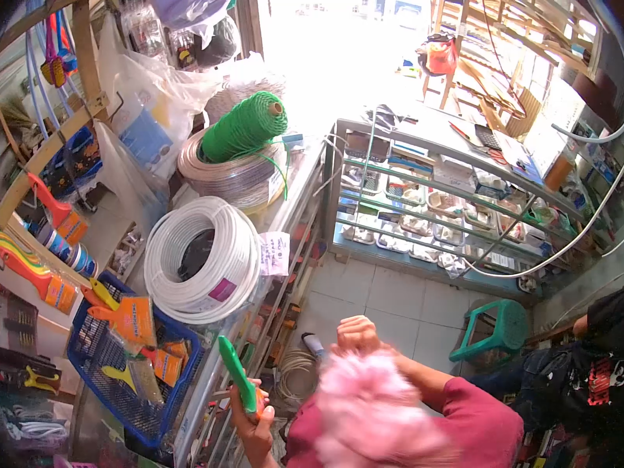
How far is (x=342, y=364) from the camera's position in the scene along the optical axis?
0.243 meters

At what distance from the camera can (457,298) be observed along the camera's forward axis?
134.1 centimetres

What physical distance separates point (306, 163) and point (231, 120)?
0.324 m

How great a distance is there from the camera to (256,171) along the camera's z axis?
1.631ft

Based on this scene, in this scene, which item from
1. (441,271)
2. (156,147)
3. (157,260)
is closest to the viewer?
(157,260)

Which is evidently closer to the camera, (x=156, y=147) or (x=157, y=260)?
(x=157, y=260)

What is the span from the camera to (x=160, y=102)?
42.4 cm

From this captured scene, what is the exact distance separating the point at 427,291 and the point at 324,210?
883 mm

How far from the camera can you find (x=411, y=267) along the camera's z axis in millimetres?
1504

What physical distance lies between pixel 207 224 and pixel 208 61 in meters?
0.518

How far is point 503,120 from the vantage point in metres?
2.609

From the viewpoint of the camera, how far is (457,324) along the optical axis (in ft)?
4.324

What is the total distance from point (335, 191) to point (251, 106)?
0.795 metres

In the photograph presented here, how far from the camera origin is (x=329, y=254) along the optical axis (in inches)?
64.01

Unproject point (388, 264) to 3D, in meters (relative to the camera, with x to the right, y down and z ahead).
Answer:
(0.503, 0.200, 1.515)

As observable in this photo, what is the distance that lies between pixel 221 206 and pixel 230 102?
42.2cm

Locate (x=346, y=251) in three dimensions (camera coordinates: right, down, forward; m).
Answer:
(0.232, 0.118, 1.582)

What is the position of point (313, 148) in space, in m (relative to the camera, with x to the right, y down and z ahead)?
(0.007, -0.283, 0.760)

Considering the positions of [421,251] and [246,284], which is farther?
[421,251]

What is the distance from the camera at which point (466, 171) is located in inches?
36.56

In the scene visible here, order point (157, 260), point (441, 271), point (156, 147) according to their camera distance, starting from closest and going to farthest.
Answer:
1. point (157, 260)
2. point (156, 147)
3. point (441, 271)

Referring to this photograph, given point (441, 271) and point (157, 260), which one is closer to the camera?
point (157, 260)

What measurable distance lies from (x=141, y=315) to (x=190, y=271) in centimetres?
14.1
